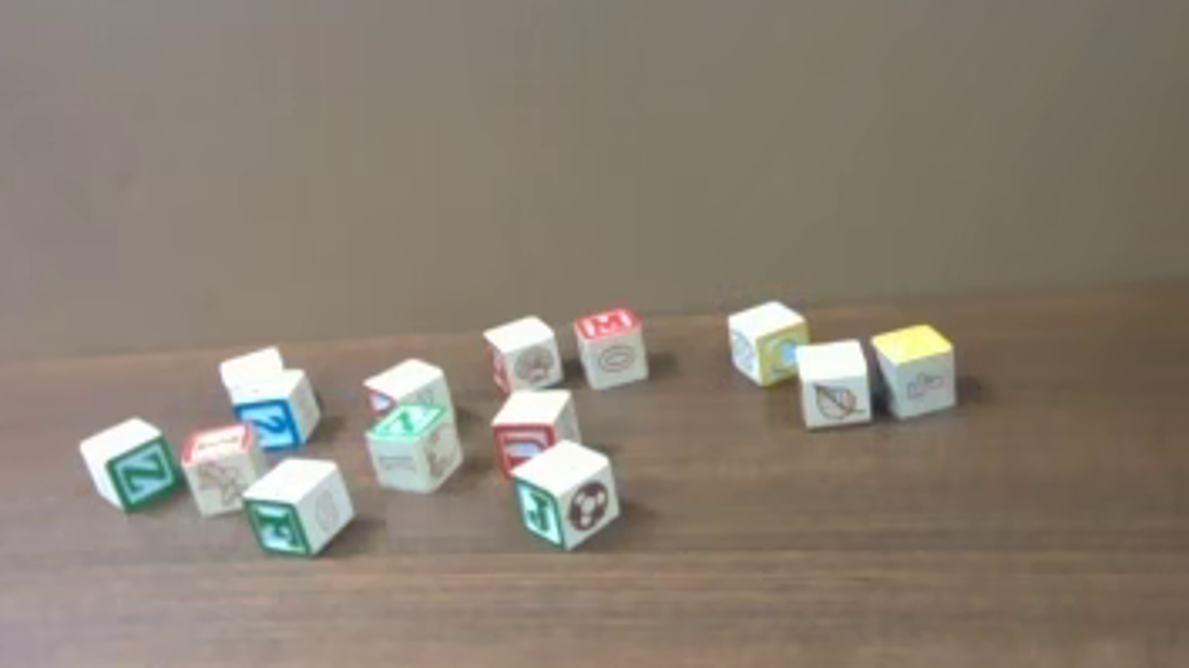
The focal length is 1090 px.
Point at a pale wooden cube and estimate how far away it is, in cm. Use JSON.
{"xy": [562, 481], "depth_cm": 44.2}
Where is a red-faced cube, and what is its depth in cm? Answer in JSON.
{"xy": [532, 421], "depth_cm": 48.9}
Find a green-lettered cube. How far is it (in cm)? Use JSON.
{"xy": [129, 461], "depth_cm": 52.1}
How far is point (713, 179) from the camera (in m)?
0.615
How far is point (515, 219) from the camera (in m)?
0.641
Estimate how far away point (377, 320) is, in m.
0.685
